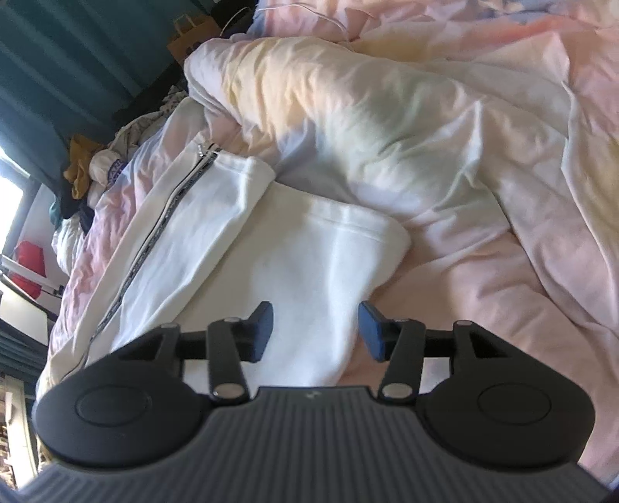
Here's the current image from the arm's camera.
Is the paper bag located at x=193, y=35 farther from the camera than the bunched pale duvet located at x=368, y=115, or is it the other way around? Use a full sentence.

When the paper bag located at x=193, y=35 and the bunched pale duvet located at x=368, y=115 are compared by camera distance, the farther is the paper bag.

In this picture, how far from the camera is the surface at x=542, y=144 (mm)? Use a full sentence.

The photo places the surface at x=542, y=144 at a depth of 168 mm.

What distance is the surface at x=534, y=91 from the camera at (mm)? Use a full sentence.

Judging by eye, the surface at x=534, y=91 is 190 mm from the camera.

Is it the pink bedcover located at x=503, y=279 or the white zip-up garment located at x=231, y=247 that's closer to the camera? Use a full sentence.

Weighing the pink bedcover located at x=503, y=279 against the white zip-up garment located at x=231, y=247 for camera distance, the nearer is the pink bedcover.

What depth does the camera see the surface at x=198, y=422 at (mm)? Use a full sentence.

The camera is separated from the surface at x=198, y=422 by 45 mm.

Estimate the camera's range to the surface at x=414, y=280. (Unit: mm) Use a full sentence.

Measured from the camera, the surface at x=414, y=280 is 196 mm away.

